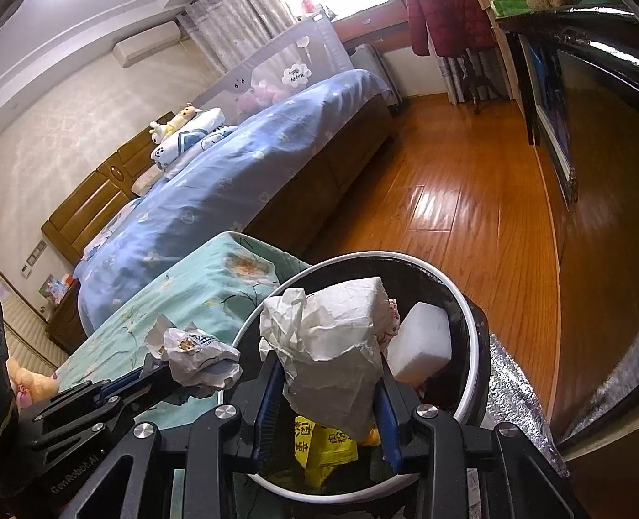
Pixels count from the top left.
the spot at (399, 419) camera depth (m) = 0.070
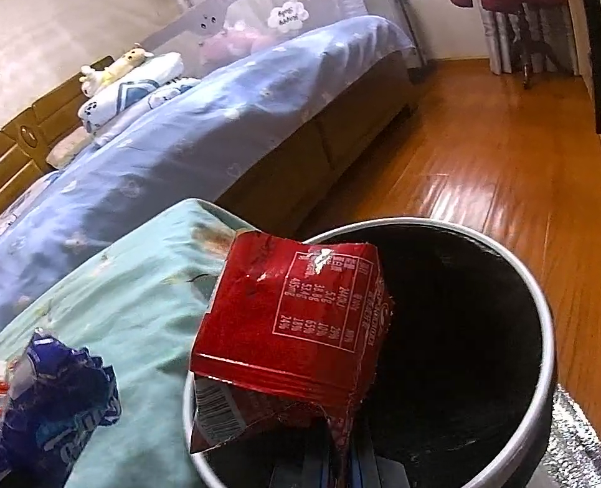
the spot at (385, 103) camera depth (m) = 1.461
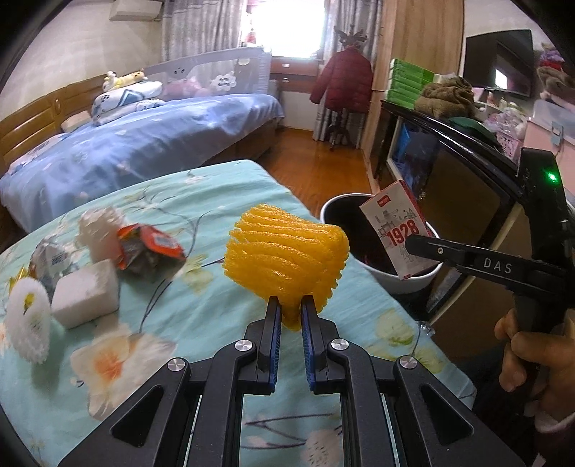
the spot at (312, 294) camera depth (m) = 0.119
